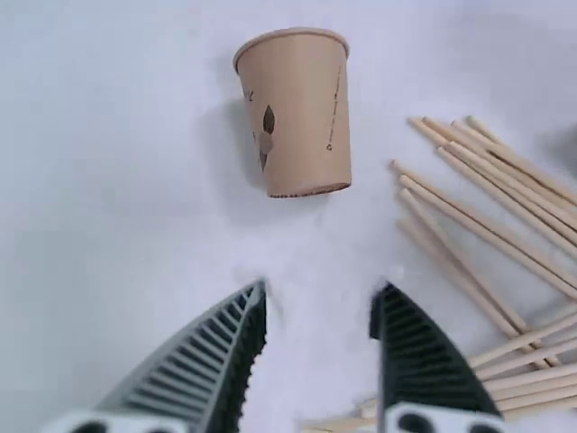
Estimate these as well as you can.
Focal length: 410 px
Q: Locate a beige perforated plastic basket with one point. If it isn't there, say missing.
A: missing
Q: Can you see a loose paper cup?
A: yes
